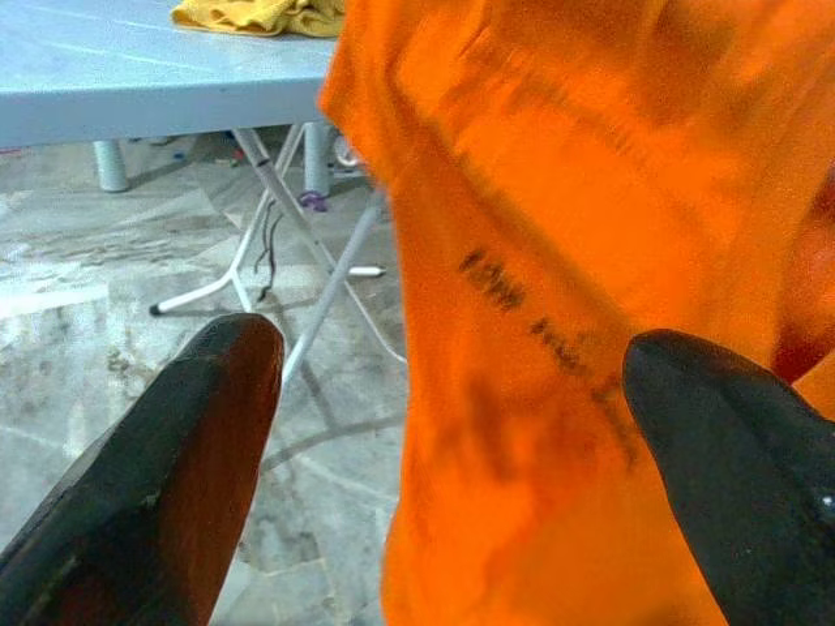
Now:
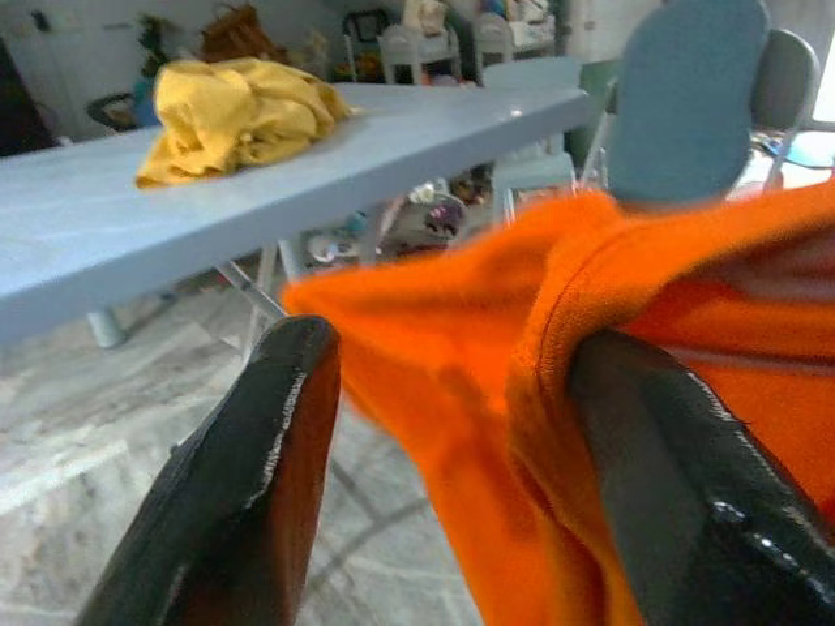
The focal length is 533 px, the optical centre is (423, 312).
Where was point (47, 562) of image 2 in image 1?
[9, 381]
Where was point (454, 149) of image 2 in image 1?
hidden
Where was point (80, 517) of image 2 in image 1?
[48, 347]
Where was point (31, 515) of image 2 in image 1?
[2, 333]
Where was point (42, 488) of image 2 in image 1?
[17, 310]
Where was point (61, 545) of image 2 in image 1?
[25, 369]
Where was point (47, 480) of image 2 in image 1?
[23, 304]
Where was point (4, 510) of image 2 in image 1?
out of view
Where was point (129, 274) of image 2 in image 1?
[145, 110]
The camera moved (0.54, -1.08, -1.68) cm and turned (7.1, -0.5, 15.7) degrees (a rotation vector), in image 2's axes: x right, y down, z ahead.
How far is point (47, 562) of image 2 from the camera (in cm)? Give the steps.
Match in image 1: (9, 381)
Lens distortion: small
Without the rotation = (9, 381) rotated by (-7.1, 0.5, -15.7) degrees = (45, 562)
Shift in x = 45 - 47 = -2 px, too small to triangulate
Estimated depth ≈ 106.5 cm
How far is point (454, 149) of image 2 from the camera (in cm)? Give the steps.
Match in image 1: hidden, so can't triangulate
Estimated depth ≈ 62.9 cm
